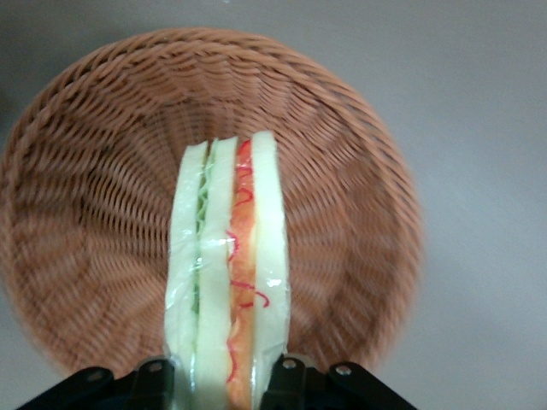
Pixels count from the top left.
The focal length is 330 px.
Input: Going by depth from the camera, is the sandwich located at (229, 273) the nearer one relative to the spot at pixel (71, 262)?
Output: Yes
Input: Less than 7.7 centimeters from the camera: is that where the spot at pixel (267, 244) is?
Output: No
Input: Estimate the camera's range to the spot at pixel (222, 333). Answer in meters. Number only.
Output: 0.121
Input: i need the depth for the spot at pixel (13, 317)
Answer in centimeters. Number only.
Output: 30.3
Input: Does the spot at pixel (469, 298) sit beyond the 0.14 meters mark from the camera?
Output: Yes
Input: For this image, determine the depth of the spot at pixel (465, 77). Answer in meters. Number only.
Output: 0.244
